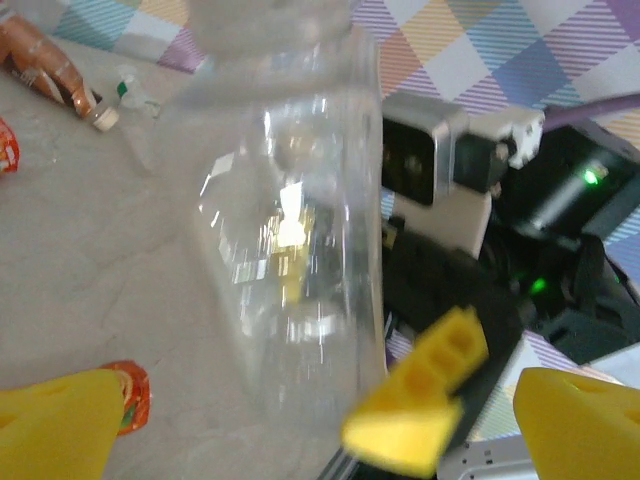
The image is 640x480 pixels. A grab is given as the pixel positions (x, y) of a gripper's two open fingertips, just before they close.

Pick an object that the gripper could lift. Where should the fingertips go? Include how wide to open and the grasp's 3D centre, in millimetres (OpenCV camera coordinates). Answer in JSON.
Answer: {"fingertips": [[114, 76], [139, 116]], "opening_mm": 70, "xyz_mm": [-279, -217, 582]}

